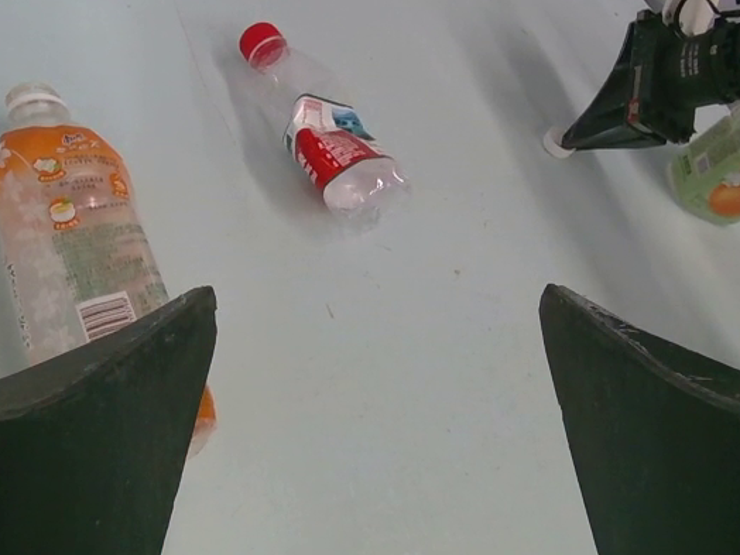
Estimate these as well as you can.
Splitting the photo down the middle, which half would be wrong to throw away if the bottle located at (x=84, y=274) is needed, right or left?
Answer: left
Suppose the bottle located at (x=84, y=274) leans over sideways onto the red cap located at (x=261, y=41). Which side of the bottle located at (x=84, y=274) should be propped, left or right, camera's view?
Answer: right
